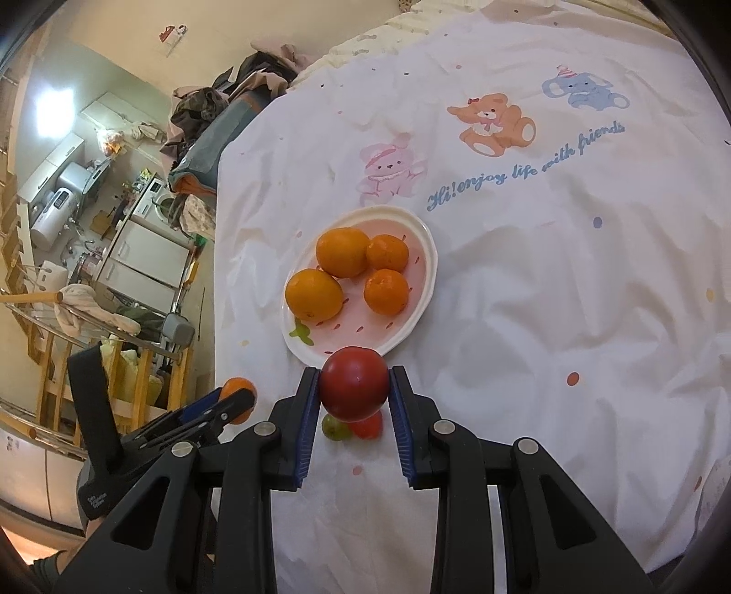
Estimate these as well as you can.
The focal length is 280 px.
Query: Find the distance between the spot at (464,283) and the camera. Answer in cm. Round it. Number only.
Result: 24
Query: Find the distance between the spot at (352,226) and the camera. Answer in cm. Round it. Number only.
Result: 34
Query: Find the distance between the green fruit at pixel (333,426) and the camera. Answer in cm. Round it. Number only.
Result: 24
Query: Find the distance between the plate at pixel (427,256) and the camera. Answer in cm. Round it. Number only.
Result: 26
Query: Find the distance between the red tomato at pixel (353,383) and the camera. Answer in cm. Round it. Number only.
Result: 11
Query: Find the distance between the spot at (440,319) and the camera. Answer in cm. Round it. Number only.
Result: 24
